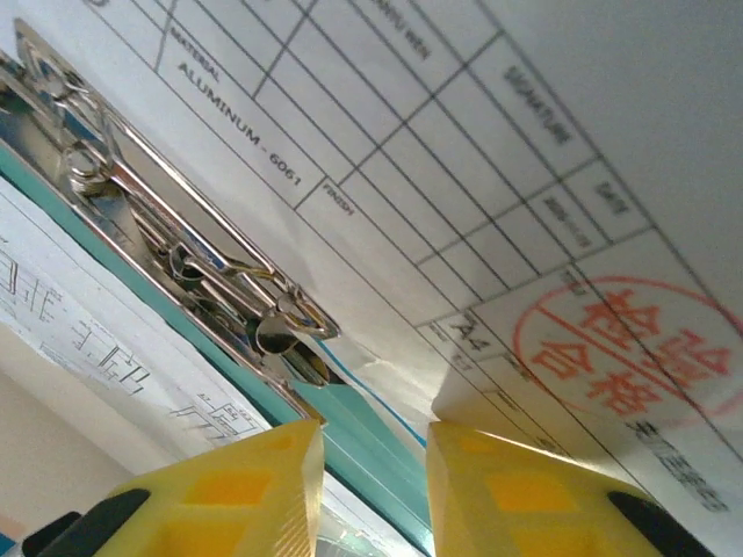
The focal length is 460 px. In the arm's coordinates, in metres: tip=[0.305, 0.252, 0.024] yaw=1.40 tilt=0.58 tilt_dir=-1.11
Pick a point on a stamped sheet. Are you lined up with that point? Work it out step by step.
Stamped sheet: at (557, 151)
Where the gripper would land: (394, 407)
Error right in the picture ~ 0.016 m
Error up in the picture ~ 0.068 m
Picture right, in the arm's axes = (cos(yaw), sin(yaw)) = (cos(1.40), sin(1.40)) = (0.170, 0.985)
Picture up, in the arm's axes = (-sin(yaw), cos(yaw)) = (-0.985, 0.170)
Move = error right * picture right + error up * picture up = 0.016 * (0.170, 0.985) + 0.068 * (-0.985, 0.170) = (-0.064, 0.027) m
New position = tip + move = (0.305, 0.252) + (-0.064, 0.027) = (0.241, 0.279) m
Distance to move = sqrt((-0.064)**2 + 0.027**2) = 0.069 m
Lined up (within 0.02 m)? 0.069 >= 0.02, so no
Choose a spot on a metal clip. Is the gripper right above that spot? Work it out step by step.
Metal clip: at (197, 261)
Where the gripper would land: (394, 407)
Error right in the picture ~ -0.049 m
Error up in the picture ~ 0.023 m
Picture right, in the arm's axes = (cos(yaw), sin(yaw)) = (cos(1.40), sin(1.40)) = (0.170, 0.985)
Picture up, in the arm's axes = (-sin(yaw), cos(yaw)) = (-0.985, 0.170)
Move = error right * picture right + error up * picture up = -0.049 * (0.170, 0.985) + 0.023 * (-0.985, 0.170) = (-0.031, -0.044) m
New position = tip + move = (0.305, 0.252) + (-0.031, -0.044) = (0.274, 0.208) m
Distance to move = sqrt((-0.031)**2 + (-0.044)**2) = 0.054 m
Lined up (within 0.02 m)? 0.054 >= 0.02, so no
